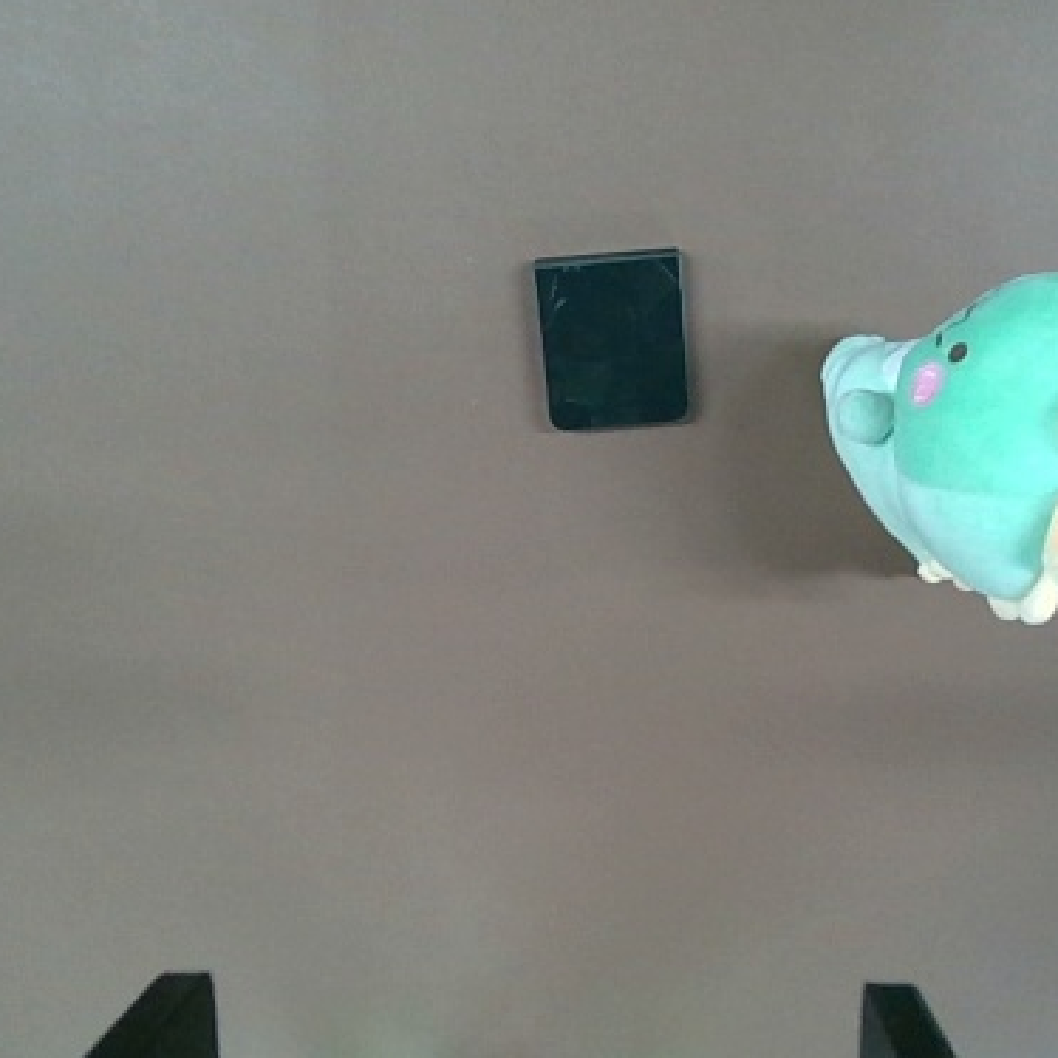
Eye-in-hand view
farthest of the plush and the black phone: the black phone
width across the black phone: 7.3 cm
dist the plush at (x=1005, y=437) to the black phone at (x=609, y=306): 23.1 cm
